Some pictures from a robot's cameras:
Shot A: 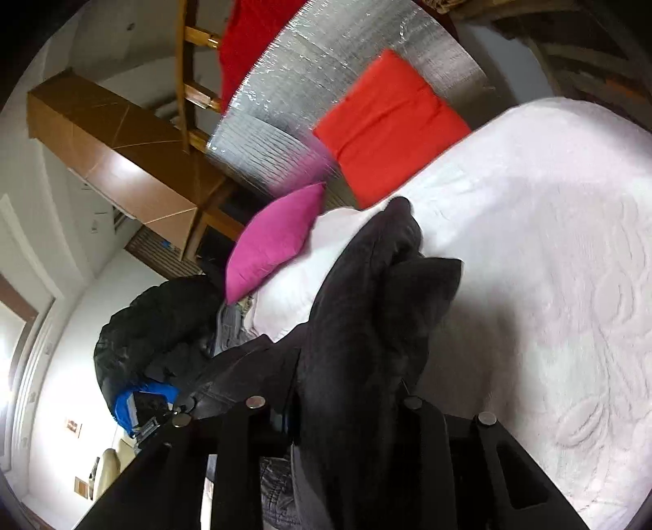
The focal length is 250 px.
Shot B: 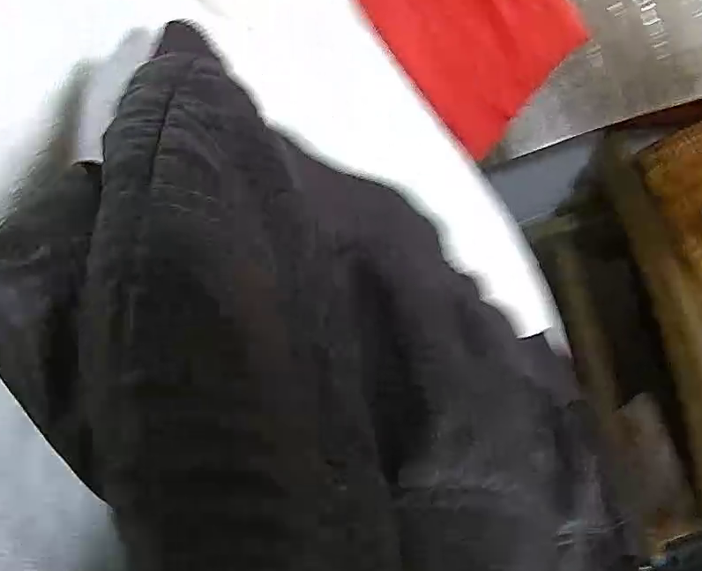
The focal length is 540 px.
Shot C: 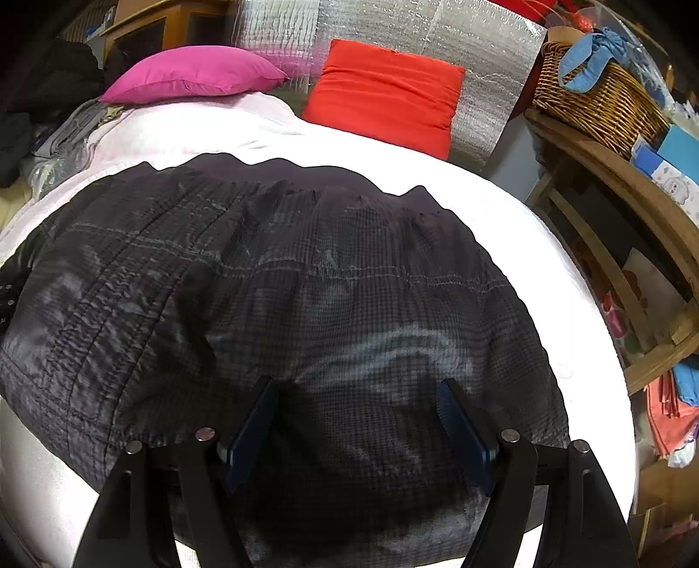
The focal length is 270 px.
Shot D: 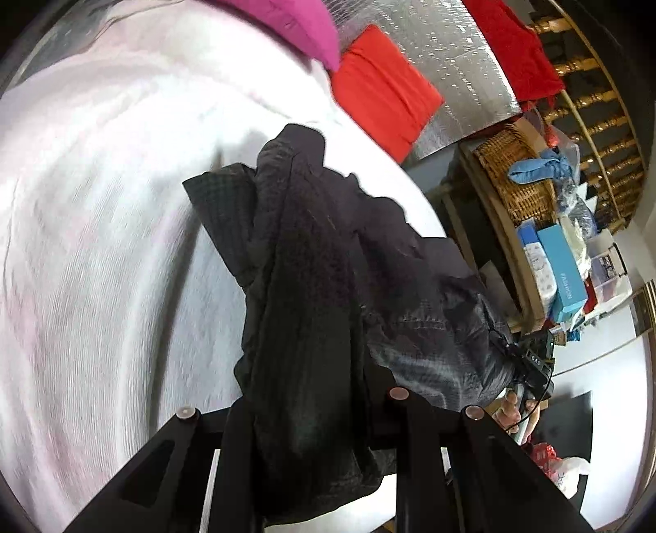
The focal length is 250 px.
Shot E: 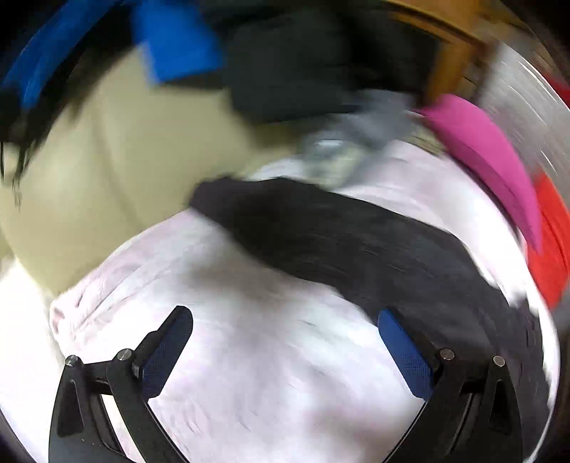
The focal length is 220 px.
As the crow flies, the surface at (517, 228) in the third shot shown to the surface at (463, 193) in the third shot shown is 4.6 in.
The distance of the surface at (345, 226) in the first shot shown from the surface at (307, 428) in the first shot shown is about 23.4 in.
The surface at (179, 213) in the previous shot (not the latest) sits 6.5 in from the camera.
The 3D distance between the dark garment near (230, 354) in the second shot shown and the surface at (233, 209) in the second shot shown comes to 1.8 in.
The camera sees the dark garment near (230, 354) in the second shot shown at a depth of 4.0 in.
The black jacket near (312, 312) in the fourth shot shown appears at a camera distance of 3.7 in.
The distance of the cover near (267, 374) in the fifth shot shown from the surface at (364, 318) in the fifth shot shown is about 4.5 in.
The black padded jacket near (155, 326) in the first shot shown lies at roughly 28.5 in from the camera.
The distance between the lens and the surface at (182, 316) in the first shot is 30.3 in.
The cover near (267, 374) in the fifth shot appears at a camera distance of 6.5 in.
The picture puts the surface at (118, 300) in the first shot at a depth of 130.1 in.
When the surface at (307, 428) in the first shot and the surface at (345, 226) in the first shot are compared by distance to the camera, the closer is the surface at (307, 428) in the first shot.
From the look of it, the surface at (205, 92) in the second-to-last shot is 9.0 in from the camera.
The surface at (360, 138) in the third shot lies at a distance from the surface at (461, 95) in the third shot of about 17.8 in.
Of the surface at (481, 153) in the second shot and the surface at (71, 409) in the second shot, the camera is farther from the surface at (481, 153) in the second shot.
